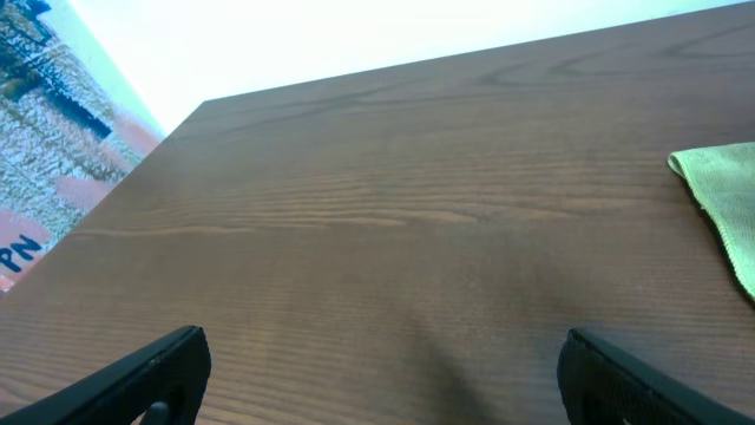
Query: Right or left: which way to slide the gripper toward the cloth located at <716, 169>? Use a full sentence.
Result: Aligning the TCP with the cloth located at <716, 169> requires a shift to the right.
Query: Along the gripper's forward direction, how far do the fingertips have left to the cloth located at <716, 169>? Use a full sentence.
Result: For the fingertips to be even with the cloth located at <716, 169>, the arm must advance 0.202 m.
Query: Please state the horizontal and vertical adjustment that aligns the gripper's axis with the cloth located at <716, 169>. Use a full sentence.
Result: The alignment correction needed for the cloth located at <716, 169> in the gripper's frame is 0.255 m to the right and 0.024 m down.
